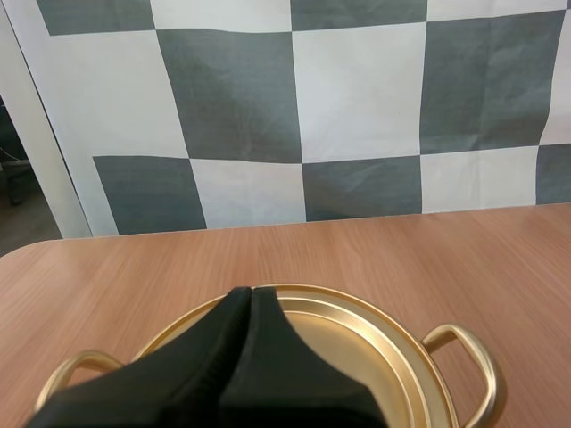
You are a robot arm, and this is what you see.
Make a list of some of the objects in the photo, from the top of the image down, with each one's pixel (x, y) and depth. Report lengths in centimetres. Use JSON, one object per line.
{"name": "checkered sheet", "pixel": [163, 115], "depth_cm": 44.5}
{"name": "round gold metal tray", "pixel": [350, 333], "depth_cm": 21.4}

